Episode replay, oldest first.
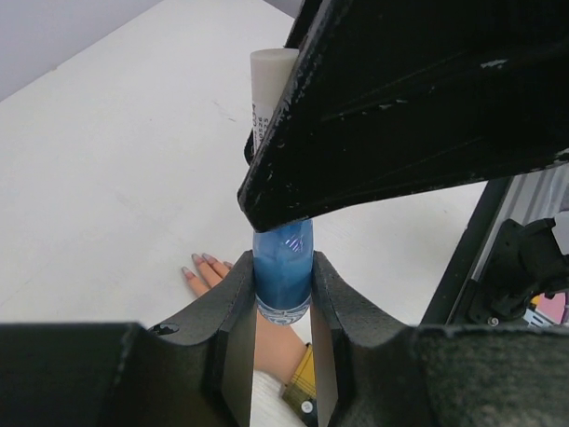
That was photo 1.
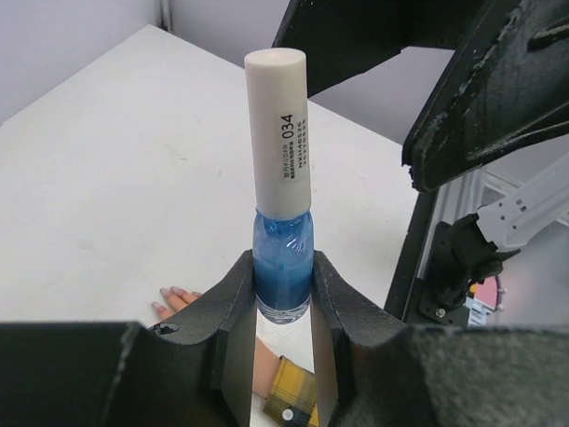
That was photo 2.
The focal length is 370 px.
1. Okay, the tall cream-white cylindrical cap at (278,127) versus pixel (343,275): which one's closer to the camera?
tall cream-white cylindrical cap at (278,127)
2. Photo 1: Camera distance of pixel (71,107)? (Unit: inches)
22.5
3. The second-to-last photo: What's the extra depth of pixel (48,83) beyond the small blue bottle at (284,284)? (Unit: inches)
18.5
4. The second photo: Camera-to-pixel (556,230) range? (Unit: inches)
29.0
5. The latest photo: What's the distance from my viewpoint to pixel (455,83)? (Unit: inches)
3.0
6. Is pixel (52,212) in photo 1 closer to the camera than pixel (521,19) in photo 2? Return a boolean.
false
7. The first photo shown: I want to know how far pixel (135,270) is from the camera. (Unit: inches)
18.8
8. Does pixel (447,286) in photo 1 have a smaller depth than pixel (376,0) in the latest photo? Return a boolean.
false
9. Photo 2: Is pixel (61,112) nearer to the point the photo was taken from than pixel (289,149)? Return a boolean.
false
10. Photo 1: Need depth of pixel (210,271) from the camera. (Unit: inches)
18.7
